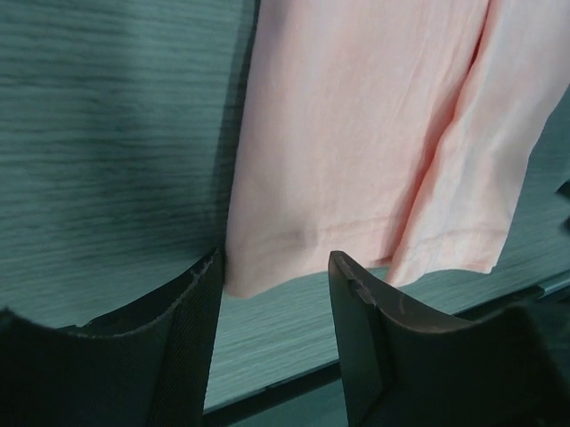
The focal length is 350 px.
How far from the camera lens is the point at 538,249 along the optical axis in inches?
12.75

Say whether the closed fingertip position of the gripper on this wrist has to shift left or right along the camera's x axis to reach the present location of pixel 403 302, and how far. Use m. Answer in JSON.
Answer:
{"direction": "right", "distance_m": 0.033}

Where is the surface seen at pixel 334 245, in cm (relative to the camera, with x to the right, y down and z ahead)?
(2.5, 1.6, 18.1)

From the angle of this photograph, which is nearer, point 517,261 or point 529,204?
point 529,204

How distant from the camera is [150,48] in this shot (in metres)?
0.110

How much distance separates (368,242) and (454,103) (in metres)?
0.085

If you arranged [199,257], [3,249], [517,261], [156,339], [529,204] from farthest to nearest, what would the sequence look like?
[517,261] > [529,204] > [199,257] > [3,249] > [156,339]

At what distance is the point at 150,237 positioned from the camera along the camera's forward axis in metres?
0.134

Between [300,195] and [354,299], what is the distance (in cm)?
6.7

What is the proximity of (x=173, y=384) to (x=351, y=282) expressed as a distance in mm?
56

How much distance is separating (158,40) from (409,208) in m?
0.150

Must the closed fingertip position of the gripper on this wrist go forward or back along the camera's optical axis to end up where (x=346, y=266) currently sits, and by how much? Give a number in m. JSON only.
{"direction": "back", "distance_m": 0.027}

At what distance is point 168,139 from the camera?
0.123 m

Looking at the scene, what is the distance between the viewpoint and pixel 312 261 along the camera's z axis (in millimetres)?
176

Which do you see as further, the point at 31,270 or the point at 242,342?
the point at 242,342

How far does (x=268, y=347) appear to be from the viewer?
19.1 centimetres

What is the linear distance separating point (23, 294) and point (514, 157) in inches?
10.93

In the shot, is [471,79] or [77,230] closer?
[77,230]

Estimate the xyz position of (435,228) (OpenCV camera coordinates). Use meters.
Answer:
(0.092, 0.008, 0.214)

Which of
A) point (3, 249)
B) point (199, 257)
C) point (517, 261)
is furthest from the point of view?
point (517, 261)

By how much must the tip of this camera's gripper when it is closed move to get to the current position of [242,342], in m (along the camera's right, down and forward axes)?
(-0.019, 0.047, 0.030)

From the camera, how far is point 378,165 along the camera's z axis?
17.2 cm

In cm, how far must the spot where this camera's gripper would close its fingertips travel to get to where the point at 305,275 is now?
3.5

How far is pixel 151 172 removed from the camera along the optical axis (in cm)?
12.4

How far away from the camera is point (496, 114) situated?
205mm

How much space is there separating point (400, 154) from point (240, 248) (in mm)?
94

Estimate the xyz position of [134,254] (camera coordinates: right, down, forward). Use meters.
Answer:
(-0.058, 0.015, 0.133)
